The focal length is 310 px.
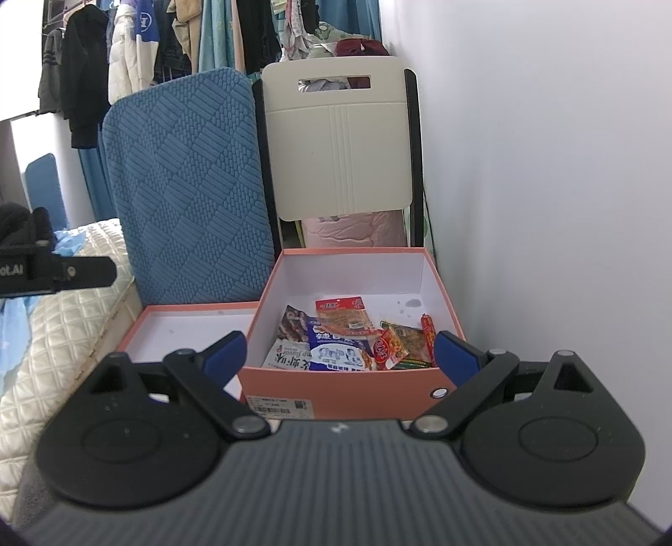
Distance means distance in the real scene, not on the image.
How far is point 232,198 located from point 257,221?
65 millimetres

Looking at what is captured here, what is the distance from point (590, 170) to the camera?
12.70 inches

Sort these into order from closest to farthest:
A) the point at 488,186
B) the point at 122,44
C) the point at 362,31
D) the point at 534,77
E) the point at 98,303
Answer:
the point at 534,77, the point at 98,303, the point at 488,186, the point at 122,44, the point at 362,31

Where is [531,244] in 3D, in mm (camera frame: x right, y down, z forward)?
(352, -37, 512)

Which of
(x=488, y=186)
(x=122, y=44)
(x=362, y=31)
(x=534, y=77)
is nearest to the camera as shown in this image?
(x=534, y=77)

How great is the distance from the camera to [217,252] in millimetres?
593

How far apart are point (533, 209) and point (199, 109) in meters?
0.64

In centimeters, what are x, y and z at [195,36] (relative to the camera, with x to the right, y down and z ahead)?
(-69.0, -106.6, 105.7)

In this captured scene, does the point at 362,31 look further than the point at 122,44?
Yes

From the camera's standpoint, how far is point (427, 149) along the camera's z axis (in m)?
1.03

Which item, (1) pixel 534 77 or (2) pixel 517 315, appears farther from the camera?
(2) pixel 517 315

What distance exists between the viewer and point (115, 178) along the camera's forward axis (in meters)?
0.52

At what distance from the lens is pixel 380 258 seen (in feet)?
2.09

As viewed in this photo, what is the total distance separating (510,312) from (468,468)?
668 millimetres

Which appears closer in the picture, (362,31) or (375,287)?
(375,287)

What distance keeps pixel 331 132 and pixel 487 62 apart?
1.237 feet

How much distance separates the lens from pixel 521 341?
1.873 ft

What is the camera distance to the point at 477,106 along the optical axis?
61.9 cm

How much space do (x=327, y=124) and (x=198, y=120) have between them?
0.24m

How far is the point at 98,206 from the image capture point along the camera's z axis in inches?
93.01

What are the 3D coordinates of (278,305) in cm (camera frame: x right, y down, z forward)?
(-12.0, 7.7, 56.8)

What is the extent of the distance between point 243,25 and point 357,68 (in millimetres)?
927

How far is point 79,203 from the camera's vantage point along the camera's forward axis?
2.15m
